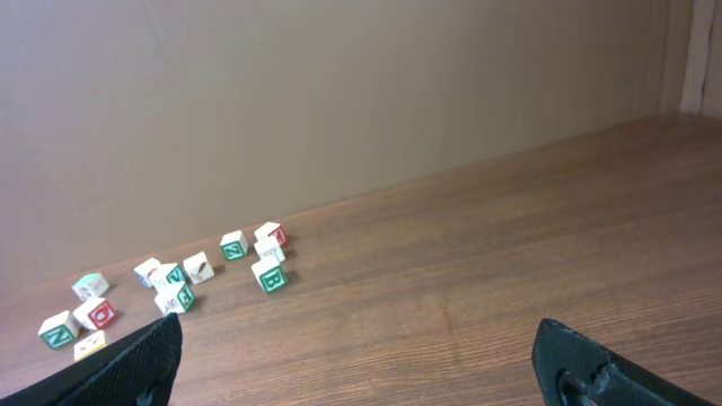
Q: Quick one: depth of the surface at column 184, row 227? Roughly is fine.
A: The camera sees the surface at column 184, row 227 at a depth of 65 cm.
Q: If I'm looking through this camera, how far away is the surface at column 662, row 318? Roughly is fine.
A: The camera is separated from the surface at column 662, row 318 by 28 cm.
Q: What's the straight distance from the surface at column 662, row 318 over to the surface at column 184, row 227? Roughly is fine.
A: The segment joining the surface at column 662, row 318 and the surface at column 184, row 227 has a length of 66 cm.
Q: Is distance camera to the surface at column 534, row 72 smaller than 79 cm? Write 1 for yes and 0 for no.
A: 1
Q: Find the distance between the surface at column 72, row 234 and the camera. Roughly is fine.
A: The z-distance from the camera to the surface at column 72, row 234 is 64 cm.
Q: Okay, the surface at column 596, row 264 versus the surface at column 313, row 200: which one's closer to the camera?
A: Of the surface at column 596, row 264 and the surface at column 313, row 200, the lower depth value goes to the surface at column 596, row 264.
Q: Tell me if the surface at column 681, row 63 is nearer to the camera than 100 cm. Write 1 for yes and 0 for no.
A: 1
